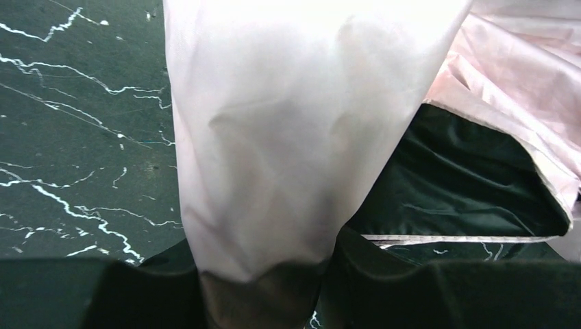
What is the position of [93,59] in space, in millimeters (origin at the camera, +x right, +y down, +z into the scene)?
(-80, -45, 123)

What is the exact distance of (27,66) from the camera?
0.121m

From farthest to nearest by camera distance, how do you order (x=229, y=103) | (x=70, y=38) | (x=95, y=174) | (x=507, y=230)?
(x=507, y=230)
(x=95, y=174)
(x=70, y=38)
(x=229, y=103)

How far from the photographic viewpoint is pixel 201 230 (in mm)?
72

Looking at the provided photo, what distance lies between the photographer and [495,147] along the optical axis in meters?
0.145

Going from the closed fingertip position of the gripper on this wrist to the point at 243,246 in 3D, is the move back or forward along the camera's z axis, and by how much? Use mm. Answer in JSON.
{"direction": "back", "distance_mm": 78}

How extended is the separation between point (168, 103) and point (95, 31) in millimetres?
38

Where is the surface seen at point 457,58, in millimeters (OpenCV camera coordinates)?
(75, -47, 128)

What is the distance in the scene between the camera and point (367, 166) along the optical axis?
7.6 centimetres

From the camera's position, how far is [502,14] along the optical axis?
118 millimetres

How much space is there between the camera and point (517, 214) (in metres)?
0.167

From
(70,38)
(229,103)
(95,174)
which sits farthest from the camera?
(95,174)

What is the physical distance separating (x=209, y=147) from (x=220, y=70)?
0.016 m

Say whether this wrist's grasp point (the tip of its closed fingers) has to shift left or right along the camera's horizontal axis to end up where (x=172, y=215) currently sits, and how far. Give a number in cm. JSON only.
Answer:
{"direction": "left", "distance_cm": 5.8}

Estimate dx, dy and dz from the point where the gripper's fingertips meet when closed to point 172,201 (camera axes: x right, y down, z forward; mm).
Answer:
(-56, 0, 4)

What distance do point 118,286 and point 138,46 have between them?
0.113 meters

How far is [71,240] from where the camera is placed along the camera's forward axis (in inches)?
6.19

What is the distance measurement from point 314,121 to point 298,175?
0.013 meters

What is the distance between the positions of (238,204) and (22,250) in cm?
16.2

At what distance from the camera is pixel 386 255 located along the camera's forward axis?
0.079 m

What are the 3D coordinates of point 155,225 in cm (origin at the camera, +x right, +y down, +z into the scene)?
(-7.0, 3.1, 15.9)

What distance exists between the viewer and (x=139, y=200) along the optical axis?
152 millimetres

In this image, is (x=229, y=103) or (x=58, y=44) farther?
(x=58, y=44)

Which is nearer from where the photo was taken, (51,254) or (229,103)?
(229,103)

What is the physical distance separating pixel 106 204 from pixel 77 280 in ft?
0.450

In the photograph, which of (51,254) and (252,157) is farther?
(51,254)

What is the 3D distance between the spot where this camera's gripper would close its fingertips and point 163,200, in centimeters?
6.1
